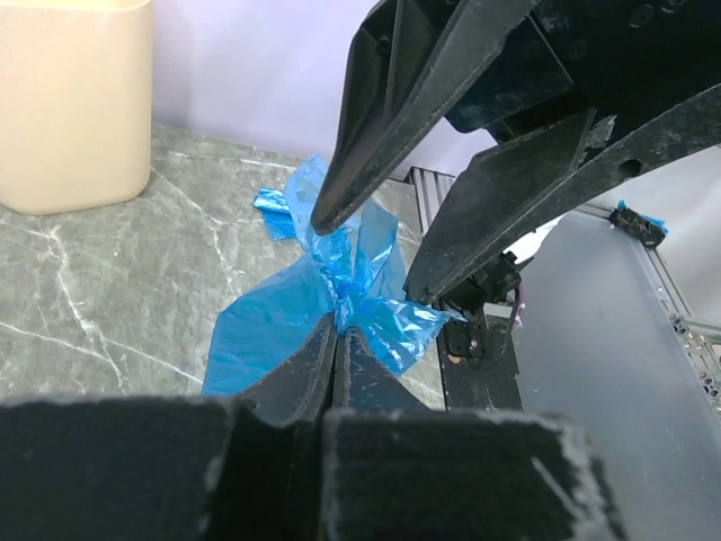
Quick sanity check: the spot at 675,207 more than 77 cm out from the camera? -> Yes.
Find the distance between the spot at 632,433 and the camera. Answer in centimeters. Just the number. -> 64.0
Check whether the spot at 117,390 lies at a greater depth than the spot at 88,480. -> Yes.
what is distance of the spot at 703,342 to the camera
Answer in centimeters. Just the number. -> 81.9
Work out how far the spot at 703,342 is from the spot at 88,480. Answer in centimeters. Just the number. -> 103.9
